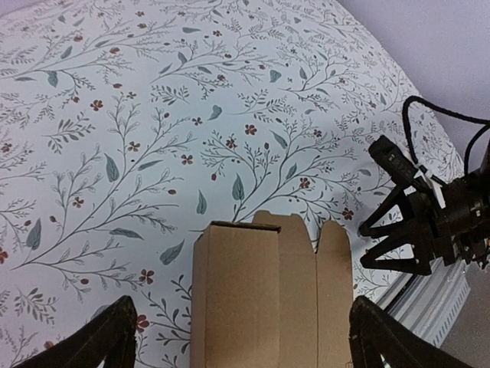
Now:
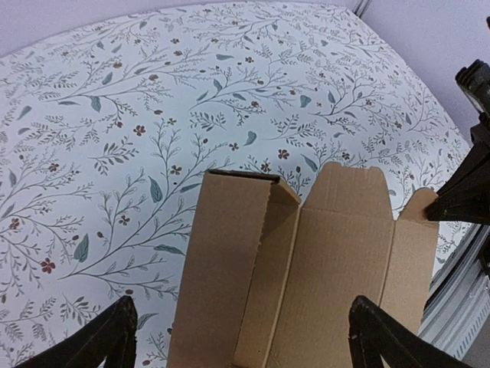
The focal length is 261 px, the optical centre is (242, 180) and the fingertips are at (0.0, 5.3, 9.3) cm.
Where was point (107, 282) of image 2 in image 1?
[61, 271]
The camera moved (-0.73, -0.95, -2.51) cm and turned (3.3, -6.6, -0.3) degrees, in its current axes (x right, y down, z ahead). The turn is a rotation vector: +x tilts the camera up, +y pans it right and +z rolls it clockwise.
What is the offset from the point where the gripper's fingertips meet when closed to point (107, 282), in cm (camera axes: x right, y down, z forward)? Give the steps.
Same point in image 1: (61, 271)
Lens distortion: too large to triangulate
Depth ≈ 23.9 cm
Right of the camera ≈ -14.4 cm
Down from the camera ≈ 10.9 cm
From the fingertips = (right, down, depth) − fingertips = (-14.4, 10.9, 23.9) − (0.0, 5.3, 9.3) = (-14.4, 5.6, 14.6) cm
Between the fingers? no
